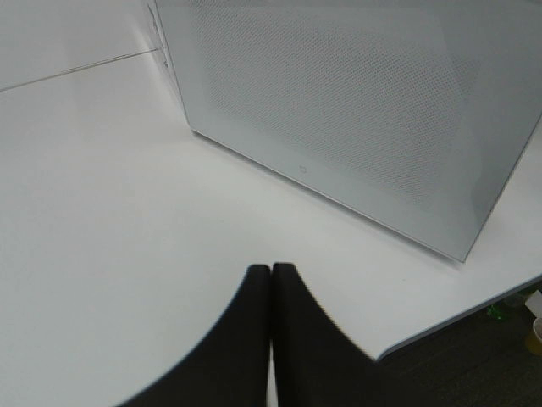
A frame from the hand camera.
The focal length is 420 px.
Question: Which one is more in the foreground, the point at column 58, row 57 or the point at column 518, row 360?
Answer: point at column 58, row 57

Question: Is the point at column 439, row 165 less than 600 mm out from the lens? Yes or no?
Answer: Yes

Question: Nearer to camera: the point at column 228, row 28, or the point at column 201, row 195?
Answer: point at column 228, row 28

